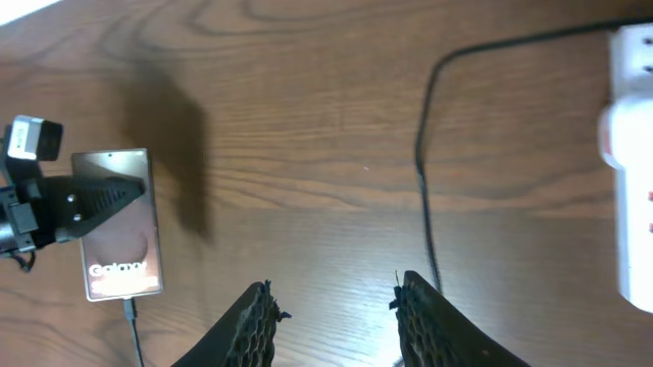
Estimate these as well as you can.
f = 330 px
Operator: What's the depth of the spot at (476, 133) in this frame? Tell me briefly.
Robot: Close to 29.4 cm.
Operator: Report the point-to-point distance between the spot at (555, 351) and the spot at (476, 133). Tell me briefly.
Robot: Looks like 19.4 cm.
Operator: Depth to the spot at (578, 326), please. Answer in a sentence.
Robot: The camera is 26.5 cm from the spot at (578, 326).
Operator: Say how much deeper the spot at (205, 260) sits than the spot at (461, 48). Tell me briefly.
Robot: by 13.9 cm
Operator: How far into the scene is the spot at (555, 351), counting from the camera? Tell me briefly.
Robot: 27.2 cm or so.
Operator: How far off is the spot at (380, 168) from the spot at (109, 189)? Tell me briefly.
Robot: Just about 28.0 cm.
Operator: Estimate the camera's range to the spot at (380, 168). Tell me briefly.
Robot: Maybe 33.3 cm.
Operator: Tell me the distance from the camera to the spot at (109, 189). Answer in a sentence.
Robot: The camera is 34.1 cm from the spot at (109, 189).
